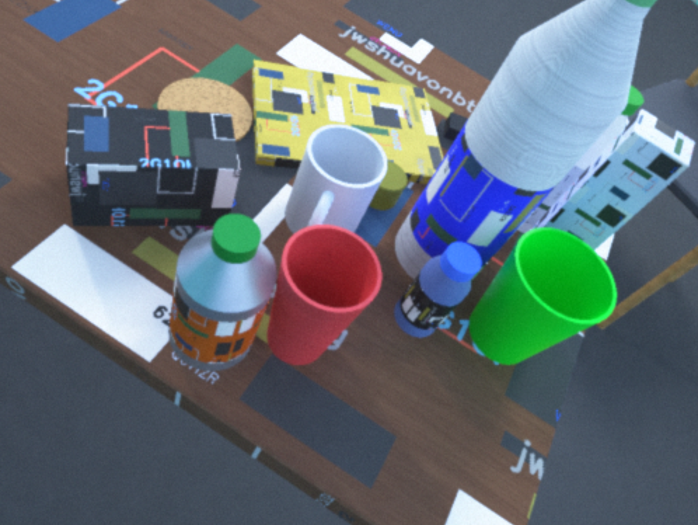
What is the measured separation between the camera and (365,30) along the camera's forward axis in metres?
0.779

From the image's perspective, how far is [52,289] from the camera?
18.20 inches

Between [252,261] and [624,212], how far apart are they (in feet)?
1.045

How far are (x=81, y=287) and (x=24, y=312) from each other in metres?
0.883

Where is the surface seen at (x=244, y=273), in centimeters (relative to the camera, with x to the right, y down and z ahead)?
(-6.7, 0.7, 38.4)

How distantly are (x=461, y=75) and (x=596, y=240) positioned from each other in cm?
34.9

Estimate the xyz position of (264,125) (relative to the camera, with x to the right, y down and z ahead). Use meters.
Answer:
(-0.087, -0.141, 0.610)

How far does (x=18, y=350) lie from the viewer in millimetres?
1179

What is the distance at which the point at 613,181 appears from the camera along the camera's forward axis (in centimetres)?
49.1

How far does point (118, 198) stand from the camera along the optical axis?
0.480m

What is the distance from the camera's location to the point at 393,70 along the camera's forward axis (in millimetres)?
749

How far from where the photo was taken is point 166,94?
23.81 inches

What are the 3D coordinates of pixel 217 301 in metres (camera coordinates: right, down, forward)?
(-0.085, 0.025, 0.386)

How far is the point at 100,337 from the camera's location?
0.455 m

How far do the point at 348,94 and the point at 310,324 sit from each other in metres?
0.350

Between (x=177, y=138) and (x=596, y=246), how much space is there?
1.234ft

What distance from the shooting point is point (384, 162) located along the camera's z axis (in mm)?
520
